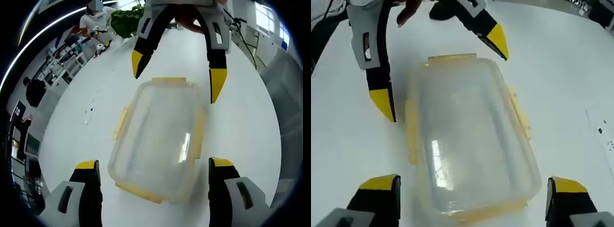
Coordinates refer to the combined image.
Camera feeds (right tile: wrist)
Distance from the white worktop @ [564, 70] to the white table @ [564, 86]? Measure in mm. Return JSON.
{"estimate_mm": 52}
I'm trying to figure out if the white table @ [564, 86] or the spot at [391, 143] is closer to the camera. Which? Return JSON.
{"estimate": "spot at [391, 143]"}
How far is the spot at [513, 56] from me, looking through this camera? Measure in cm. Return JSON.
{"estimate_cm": 31.6}
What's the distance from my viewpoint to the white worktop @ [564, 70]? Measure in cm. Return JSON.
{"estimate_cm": 31.3}
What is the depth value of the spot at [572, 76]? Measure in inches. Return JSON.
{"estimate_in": 12.1}
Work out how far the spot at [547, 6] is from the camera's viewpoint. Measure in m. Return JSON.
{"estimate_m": 2.259}
